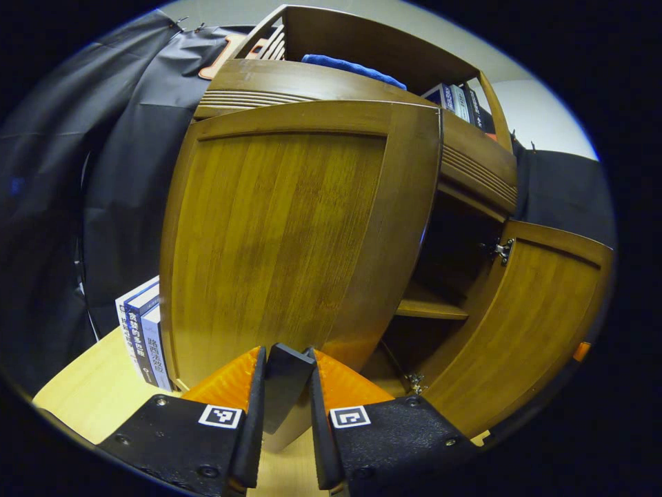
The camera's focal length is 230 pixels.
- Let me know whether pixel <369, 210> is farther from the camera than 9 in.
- No.
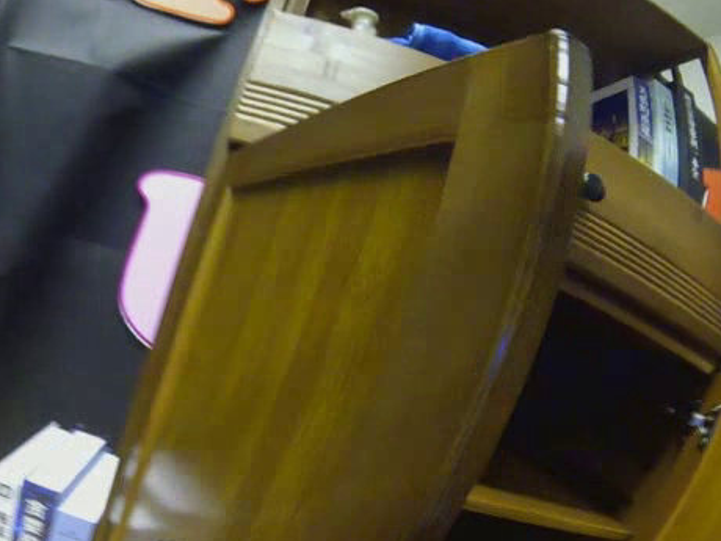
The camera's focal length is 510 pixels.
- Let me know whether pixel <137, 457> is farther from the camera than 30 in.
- No.
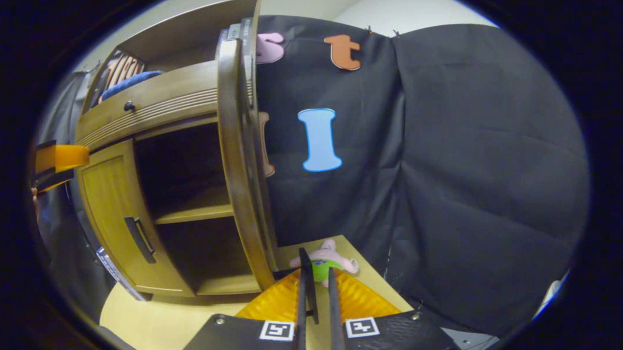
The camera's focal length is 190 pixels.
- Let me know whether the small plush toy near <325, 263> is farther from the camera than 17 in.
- Yes.
